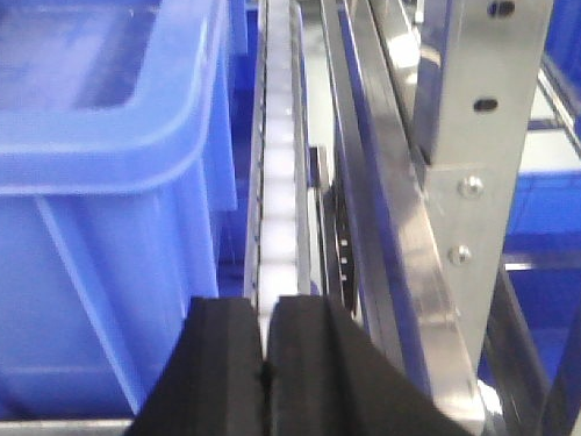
Looking through the camera, the surface at [467, 105] is about 11.6 inches away.
The distance between the lens and the surface at [437, 302] is 11.8 inches.
Between the surface at [486, 73] and the surface at [404, 433], the more distant from the lens is the surface at [486, 73].
Depth-wise, the surface at [252, 173] exceeds the surface at [184, 209] by 7.7 inches.
The camera is separated from the surface at [243, 383] by 3.4 inches.
